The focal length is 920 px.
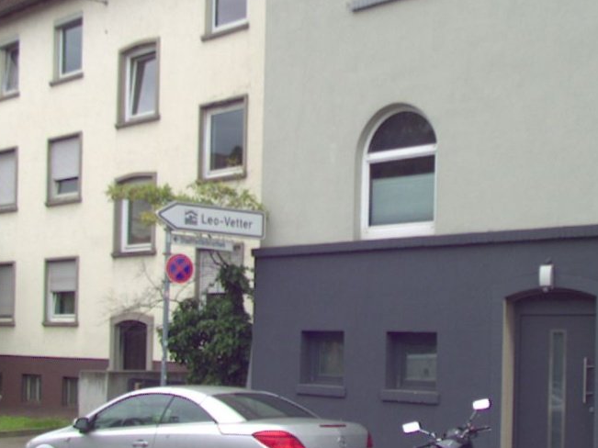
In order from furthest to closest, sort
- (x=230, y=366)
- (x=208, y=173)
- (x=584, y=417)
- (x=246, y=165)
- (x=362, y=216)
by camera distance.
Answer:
1. (x=246, y=165)
2. (x=208, y=173)
3. (x=230, y=366)
4. (x=362, y=216)
5. (x=584, y=417)

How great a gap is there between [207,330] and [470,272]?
4.80 meters

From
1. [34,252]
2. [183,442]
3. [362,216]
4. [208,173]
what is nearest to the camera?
[183,442]

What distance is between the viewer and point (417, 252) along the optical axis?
467 inches

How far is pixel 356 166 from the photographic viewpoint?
12.8m

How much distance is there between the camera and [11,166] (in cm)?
2437

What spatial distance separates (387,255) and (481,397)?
2.28 m

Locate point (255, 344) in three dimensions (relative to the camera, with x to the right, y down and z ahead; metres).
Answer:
(-0.68, 1.86, 14.37)

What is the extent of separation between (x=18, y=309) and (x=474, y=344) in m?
15.5

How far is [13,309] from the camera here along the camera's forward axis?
23.7m

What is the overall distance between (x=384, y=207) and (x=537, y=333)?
290cm

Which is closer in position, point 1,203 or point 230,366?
point 230,366

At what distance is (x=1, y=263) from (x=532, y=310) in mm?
16984

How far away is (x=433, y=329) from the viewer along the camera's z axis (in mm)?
11557

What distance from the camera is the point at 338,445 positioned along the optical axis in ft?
27.0

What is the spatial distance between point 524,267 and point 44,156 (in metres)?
15.5

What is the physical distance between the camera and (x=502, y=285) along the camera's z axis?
36.1 ft

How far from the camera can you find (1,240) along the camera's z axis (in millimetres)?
24264

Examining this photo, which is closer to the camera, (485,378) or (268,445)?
(268,445)

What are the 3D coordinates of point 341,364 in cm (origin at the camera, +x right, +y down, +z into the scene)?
(62, 199, 1320)

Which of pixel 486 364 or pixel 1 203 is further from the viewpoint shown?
pixel 1 203

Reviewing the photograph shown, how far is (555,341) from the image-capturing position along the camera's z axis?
1072 centimetres

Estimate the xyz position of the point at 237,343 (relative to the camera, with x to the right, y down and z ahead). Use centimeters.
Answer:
(-94, 180, 1401)
